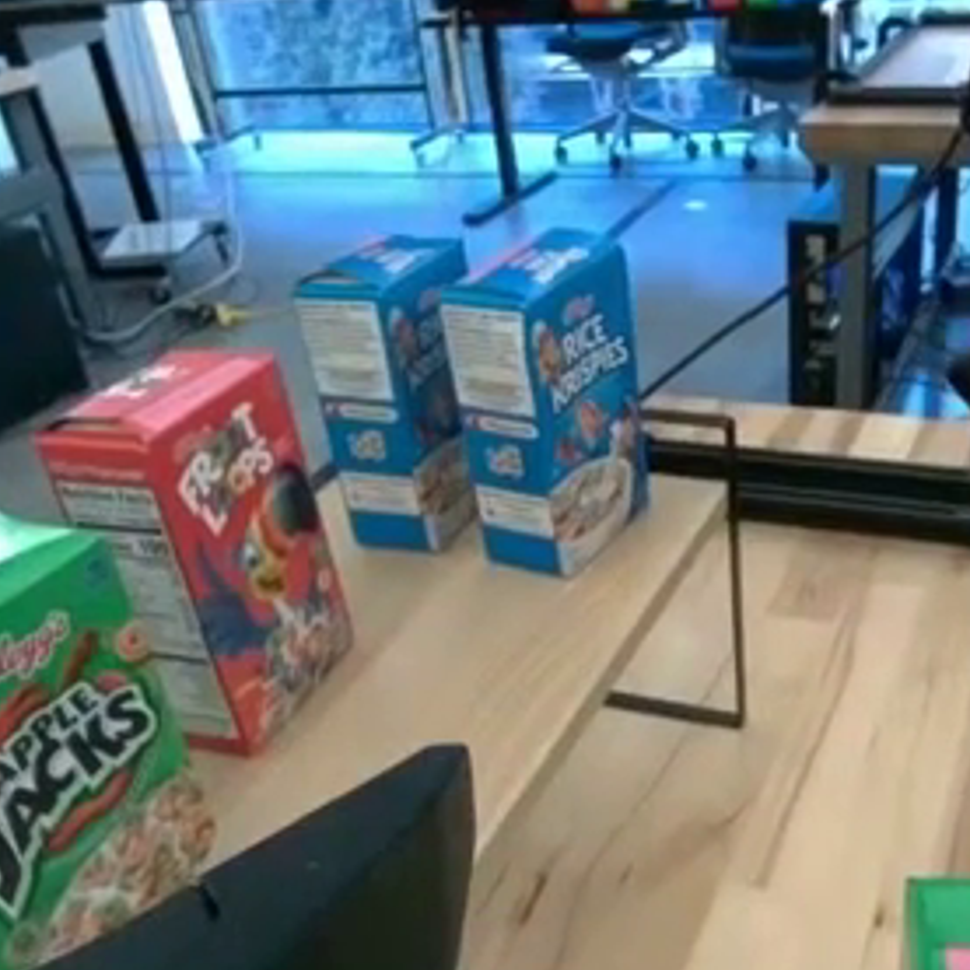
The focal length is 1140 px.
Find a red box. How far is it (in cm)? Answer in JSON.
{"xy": [173, 456], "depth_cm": 34.3}
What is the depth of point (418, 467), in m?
0.479
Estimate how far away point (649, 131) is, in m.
4.863
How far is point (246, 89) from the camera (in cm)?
491.6
